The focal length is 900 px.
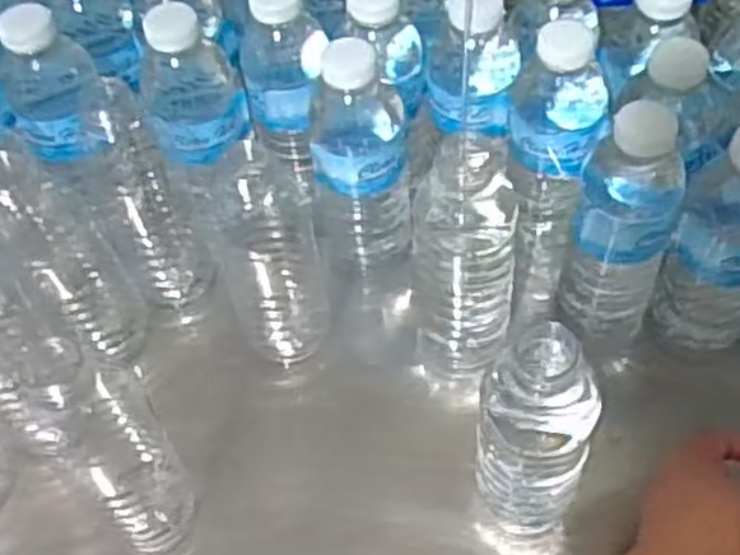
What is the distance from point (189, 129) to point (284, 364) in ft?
0.550

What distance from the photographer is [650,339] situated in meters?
0.583

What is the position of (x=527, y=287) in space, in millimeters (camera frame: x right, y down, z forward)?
(112, 7, 631)

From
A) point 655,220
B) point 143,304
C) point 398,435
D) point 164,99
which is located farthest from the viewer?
point 398,435

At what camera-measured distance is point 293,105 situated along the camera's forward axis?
22.79 inches

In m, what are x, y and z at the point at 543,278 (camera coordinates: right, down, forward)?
(0.122, 0.000, 0.628)

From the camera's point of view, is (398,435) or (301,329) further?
(398,435)

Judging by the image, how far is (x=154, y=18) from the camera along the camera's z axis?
1.713 ft

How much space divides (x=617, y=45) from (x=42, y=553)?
485mm

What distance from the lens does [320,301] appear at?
1.969 feet

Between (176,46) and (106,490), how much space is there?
253mm

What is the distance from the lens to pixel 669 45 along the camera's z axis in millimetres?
479

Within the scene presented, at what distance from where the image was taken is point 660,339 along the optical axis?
1.899 ft

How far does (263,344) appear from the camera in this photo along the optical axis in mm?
596

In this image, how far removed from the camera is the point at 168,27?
524mm

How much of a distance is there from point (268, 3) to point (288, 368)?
246mm

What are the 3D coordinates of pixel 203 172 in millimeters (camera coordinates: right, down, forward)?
(-106, -67, 577)

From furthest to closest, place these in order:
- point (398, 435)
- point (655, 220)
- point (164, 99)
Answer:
point (398, 435), point (164, 99), point (655, 220)

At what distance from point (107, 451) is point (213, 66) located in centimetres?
24.0

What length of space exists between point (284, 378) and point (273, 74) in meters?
0.203

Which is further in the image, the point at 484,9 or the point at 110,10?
the point at 110,10

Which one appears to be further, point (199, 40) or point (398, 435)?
point (398, 435)

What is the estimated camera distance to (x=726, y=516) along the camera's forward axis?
40.9 cm
